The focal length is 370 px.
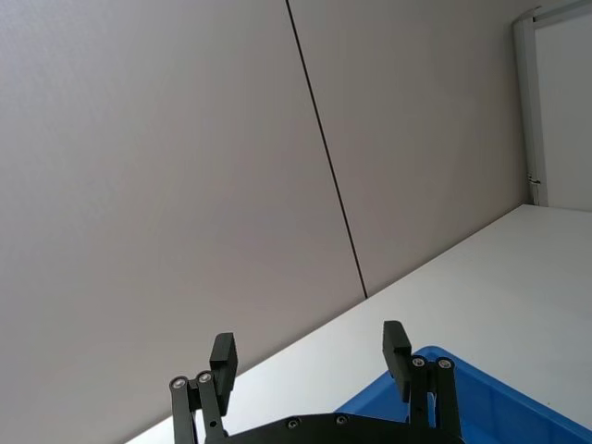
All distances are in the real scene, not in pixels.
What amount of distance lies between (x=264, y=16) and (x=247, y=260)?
0.321 meters

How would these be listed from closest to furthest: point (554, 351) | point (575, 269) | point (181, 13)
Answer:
point (554, 351)
point (181, 13)
point (575, 269)

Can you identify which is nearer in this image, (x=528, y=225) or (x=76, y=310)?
(x=76, y=310)

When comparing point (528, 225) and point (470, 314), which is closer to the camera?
point (470, 314)

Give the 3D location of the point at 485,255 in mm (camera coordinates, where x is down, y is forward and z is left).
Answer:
(49, 554, -291)

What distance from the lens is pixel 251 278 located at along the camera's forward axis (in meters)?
0.512

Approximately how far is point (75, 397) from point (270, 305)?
0.865 ft

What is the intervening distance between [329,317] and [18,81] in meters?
0.498

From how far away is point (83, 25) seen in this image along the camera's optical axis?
0.380 metres

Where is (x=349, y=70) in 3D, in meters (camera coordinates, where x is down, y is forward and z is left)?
(-0.224, 0.532, -0.079)

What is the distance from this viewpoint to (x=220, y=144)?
0.463 meters

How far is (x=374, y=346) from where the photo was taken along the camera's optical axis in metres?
0.435

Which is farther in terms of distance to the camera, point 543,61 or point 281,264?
point 543,61

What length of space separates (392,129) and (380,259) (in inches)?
8.50

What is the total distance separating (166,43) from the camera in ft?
1.372

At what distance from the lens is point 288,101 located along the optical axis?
0.496 meters

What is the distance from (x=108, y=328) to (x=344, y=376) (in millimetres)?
284

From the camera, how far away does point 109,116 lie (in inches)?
15.82

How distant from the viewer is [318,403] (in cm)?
38.0

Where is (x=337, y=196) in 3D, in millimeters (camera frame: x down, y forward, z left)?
(-41, 557, -64)

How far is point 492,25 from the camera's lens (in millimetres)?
654

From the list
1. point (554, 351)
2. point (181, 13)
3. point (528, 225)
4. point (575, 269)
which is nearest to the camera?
point (554, 351)

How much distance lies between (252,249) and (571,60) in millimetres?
650
